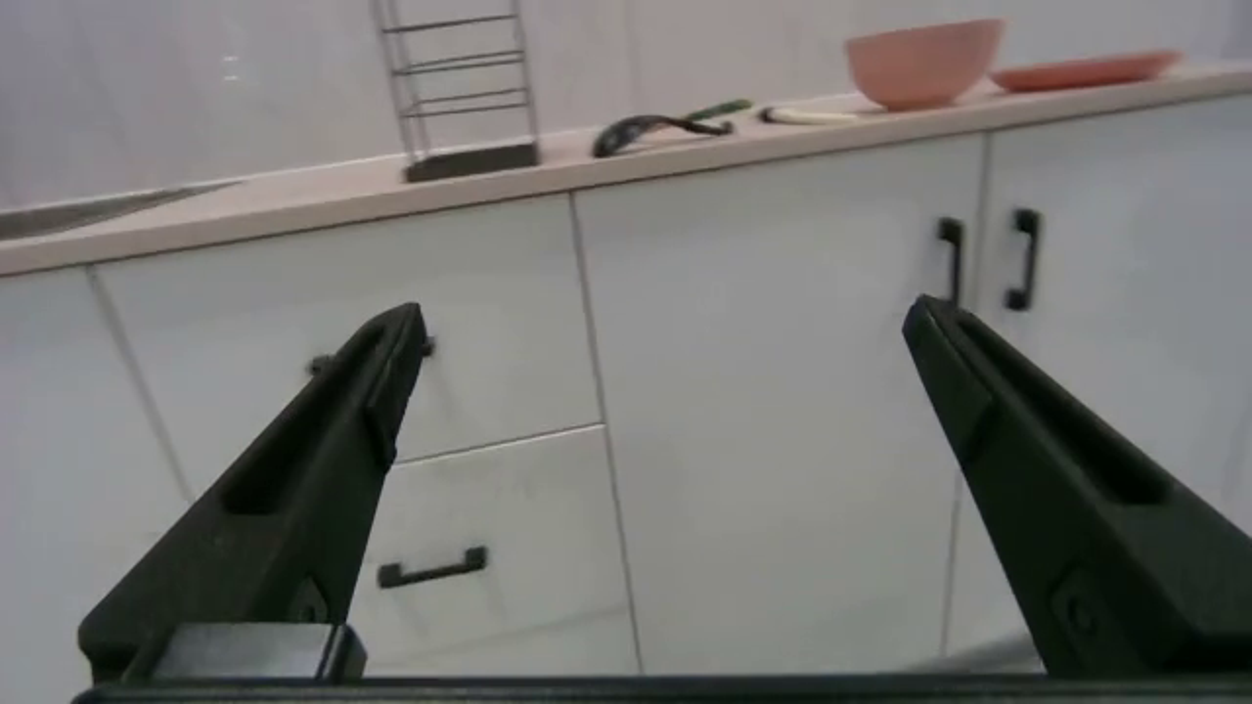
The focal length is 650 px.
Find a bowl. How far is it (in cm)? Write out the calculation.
Pixel: (920, 65)
Edges: (854, 77), (993, 57)
Size in the image = √((993 − 854)² + (77 − 57)²) = 140 px
Physical size ≈ 13.3 cm
Distance from the camera = focal length × physical size ÷ size in the image = 650 × 13.3 ÷ 140 = 61.8 cm
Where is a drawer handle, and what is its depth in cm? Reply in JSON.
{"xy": [394, 577], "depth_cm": 60.6}
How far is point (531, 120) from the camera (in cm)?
107.6
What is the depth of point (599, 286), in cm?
57.1
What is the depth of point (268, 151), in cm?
100.6
